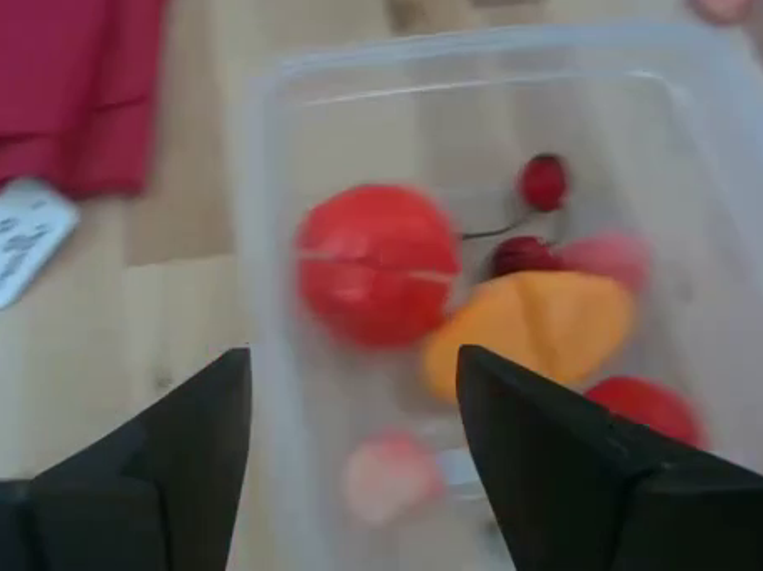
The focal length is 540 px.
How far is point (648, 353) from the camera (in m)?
0.215
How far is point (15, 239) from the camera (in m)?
0.223
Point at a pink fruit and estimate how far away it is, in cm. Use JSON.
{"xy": [393, 480], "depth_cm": 19.7}
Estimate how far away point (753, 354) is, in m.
0.215
